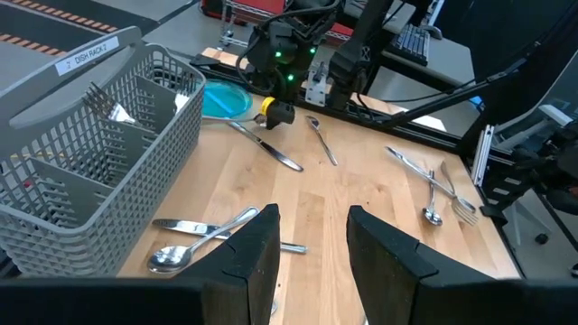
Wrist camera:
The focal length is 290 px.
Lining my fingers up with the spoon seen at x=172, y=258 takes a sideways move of 15.8 centimetres left.
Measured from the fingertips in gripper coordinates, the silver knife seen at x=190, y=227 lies 15.6 centimetres left, 17.0 centimetres down and 26.4 centimetres forward.
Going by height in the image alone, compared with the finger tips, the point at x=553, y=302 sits lower.
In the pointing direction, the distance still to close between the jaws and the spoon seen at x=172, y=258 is 20.1 centimetres.
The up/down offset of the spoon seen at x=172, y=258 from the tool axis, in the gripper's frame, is 17.5 centimetres down.
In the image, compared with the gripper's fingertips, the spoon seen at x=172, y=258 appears lower.
